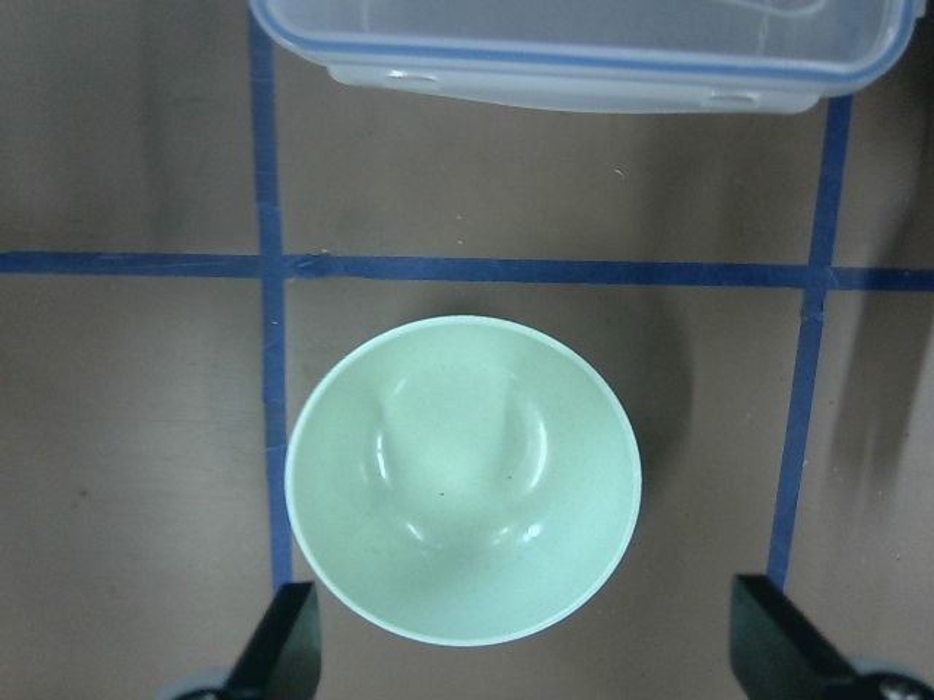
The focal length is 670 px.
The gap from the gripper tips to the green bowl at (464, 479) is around fifteen centimetres.
